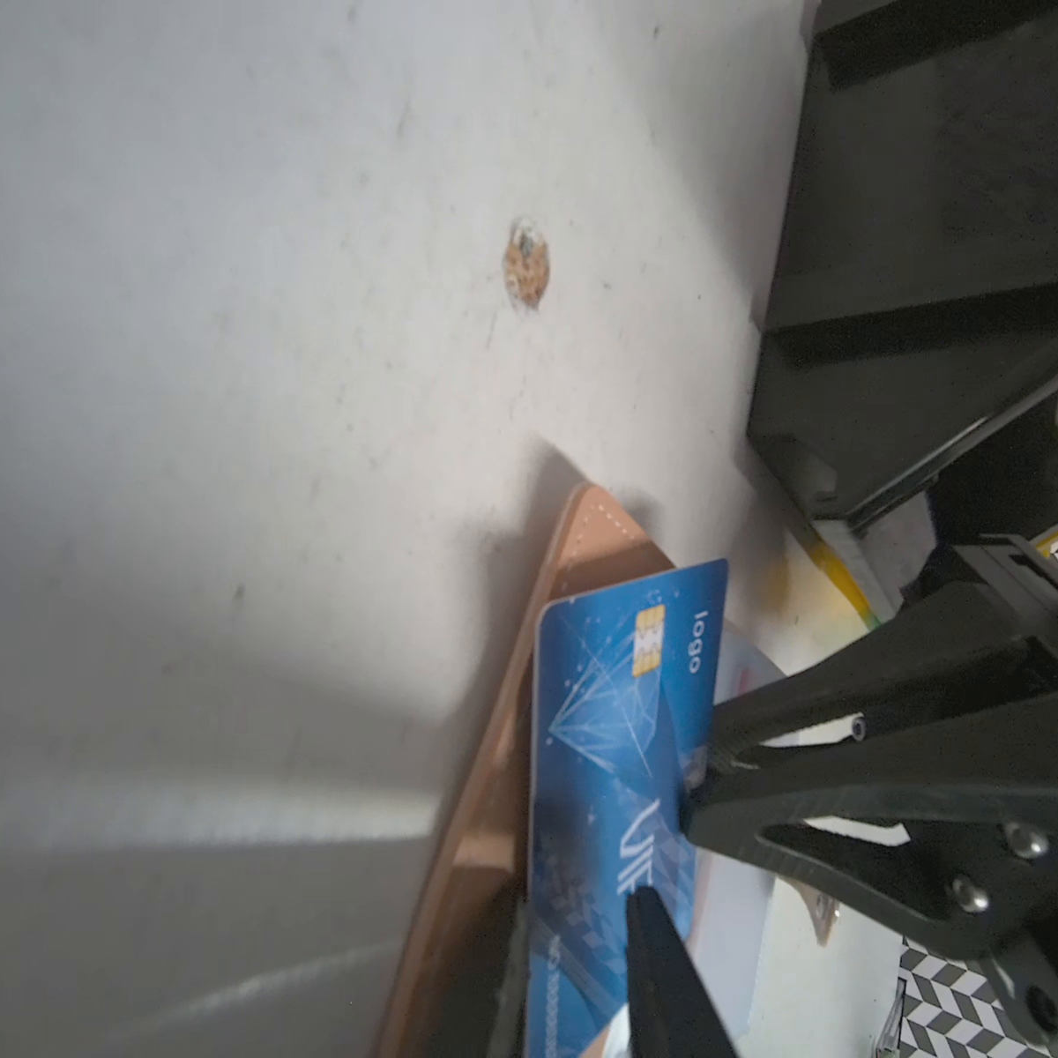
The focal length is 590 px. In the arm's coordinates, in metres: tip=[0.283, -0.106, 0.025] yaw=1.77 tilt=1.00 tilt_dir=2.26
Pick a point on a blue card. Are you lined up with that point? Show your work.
Blue card: at (616, 733)
Spot straight below the gripper: (531, 891)
Gap right in the picture ≈ 0.017 m
Gap up in the picture ≈ 0.021 m
Picture right, in the arm's axes = (cos(yaw), sin(yaw)) = (cos(1.77), sin(1.77)) = (-0.198, 0.980)
Picture up, in the arm's axes = (-sin(yaw), cos(yaw)) = (-0.980, -0.198)
Move = gap right × picture right + gap up × picture up = 0.017 × (-0.198, 0.980) + 0.021 × (-0.980, -0.198) = (-0.024, 0.013) m
New position = tip + move = (0.283, -0.106) + (-0.024, 0.013) = (0.259, -0.093) m
Length of the move = √((-0.024)² + 0.013²) = 0.027 m
Lined up (within 0.02 m)? 0.027 ≥ 0.02, so no
